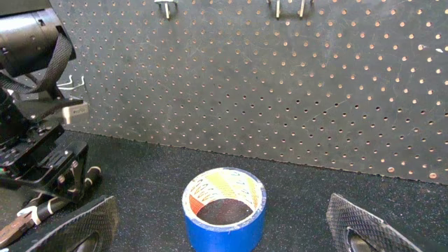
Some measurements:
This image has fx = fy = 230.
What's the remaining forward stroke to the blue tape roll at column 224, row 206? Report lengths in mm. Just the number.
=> 138
